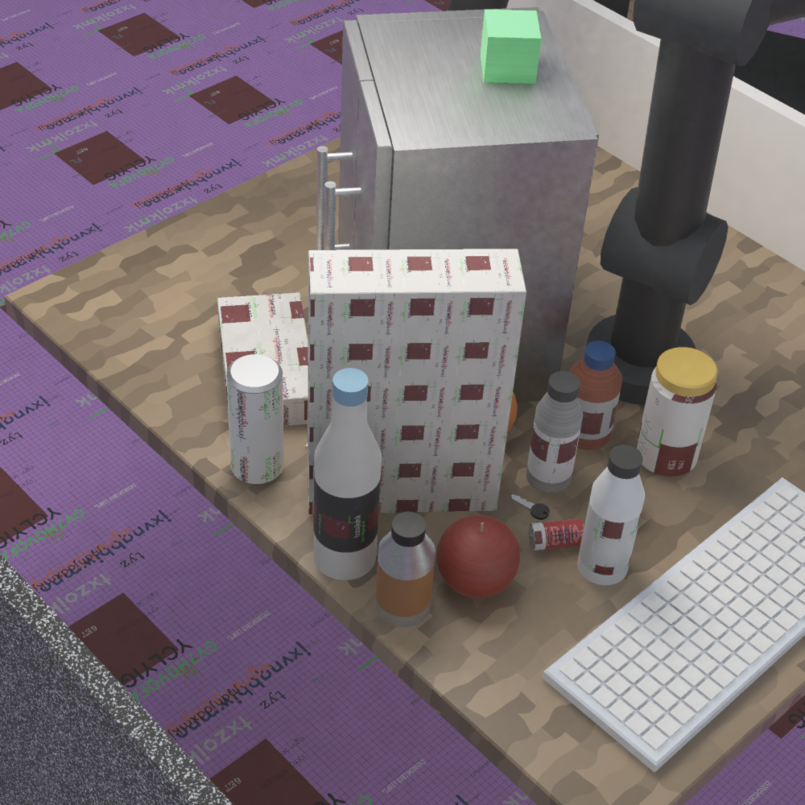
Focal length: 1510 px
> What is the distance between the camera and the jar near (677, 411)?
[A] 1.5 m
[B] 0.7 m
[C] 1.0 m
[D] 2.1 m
[A]
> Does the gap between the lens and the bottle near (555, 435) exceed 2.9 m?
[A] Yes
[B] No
[B]
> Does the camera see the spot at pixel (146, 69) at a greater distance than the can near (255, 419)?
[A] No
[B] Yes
[B]
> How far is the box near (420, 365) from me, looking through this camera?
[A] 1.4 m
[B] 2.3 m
[A]
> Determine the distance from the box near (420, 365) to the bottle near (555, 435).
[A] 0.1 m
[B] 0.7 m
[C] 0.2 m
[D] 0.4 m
[C]
